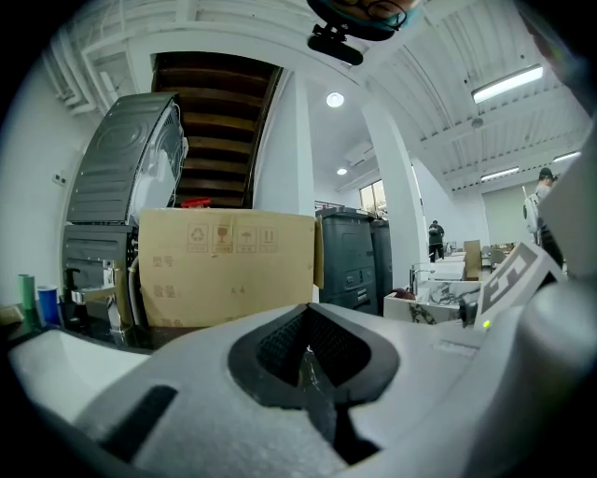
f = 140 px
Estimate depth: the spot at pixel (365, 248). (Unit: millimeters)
I'd estimate 990mm.

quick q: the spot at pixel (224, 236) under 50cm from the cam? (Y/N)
Y.

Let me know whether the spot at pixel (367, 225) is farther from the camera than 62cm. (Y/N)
Y.

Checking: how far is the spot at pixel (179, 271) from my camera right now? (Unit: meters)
Maybe 0.270m.

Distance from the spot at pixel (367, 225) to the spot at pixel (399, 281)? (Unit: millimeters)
approx 525mm

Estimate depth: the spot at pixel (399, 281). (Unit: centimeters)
Depth: 96.4cm.

